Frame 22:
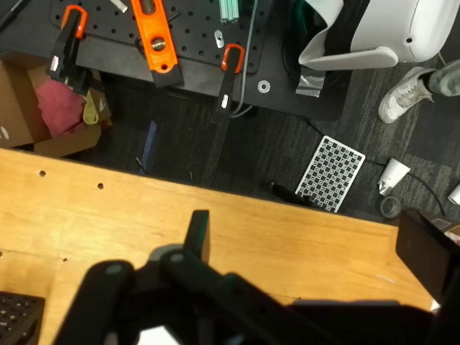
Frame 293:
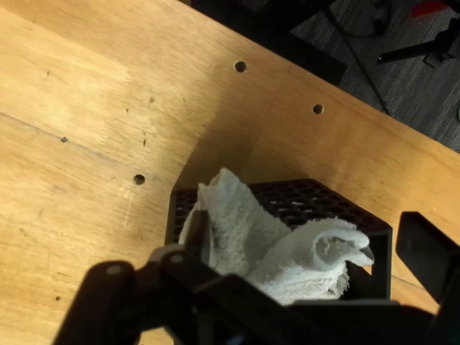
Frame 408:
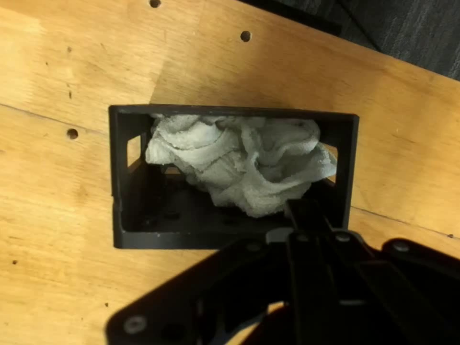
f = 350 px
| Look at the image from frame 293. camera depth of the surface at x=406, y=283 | 14.7 inches |
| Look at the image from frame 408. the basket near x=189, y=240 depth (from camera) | 8.0 inches |
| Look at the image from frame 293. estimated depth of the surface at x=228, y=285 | 3.7 inches |
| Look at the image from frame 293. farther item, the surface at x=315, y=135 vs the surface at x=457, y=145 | the surface at x=457, y=145 |
